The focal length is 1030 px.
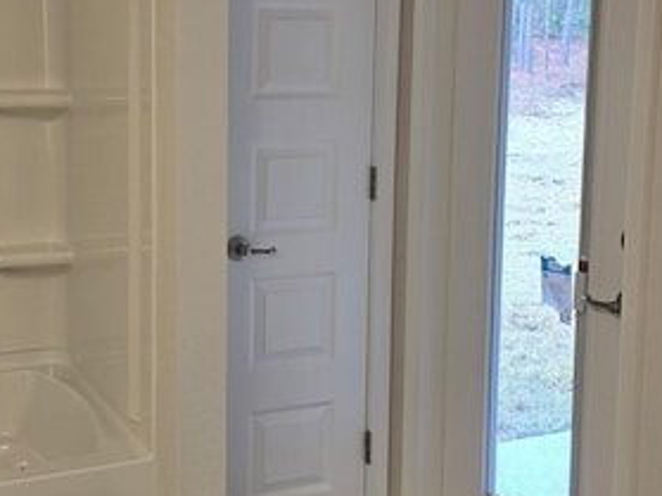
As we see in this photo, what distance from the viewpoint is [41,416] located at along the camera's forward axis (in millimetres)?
2960

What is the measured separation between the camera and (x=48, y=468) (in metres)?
2.39

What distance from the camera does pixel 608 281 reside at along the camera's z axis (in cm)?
244

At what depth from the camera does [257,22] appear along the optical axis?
271 cm

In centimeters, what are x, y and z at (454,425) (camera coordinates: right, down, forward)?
(33, 49, 297)

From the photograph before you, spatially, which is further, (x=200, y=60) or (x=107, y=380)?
(x=107, y=380)

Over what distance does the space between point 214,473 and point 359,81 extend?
1130mm

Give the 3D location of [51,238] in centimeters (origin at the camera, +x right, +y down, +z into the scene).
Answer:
(-84, -3, 301)

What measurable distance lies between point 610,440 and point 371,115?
1.05 metres

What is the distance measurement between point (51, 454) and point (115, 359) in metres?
0.42

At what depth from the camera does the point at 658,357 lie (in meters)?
2.21

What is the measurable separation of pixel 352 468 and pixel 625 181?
1.21 m

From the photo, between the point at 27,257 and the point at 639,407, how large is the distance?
1670 millimetres

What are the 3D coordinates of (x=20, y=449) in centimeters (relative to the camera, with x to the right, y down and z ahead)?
(-91, 59, 298)

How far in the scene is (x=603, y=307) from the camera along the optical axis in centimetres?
246

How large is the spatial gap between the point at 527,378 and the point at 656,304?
584mm

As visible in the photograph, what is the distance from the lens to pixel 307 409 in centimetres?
298

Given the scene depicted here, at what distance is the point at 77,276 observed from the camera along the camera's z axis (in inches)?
115

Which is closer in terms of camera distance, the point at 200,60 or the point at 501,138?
the point at 200,60

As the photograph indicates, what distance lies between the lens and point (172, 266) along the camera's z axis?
2.36 meters

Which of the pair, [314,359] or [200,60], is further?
[314,359]
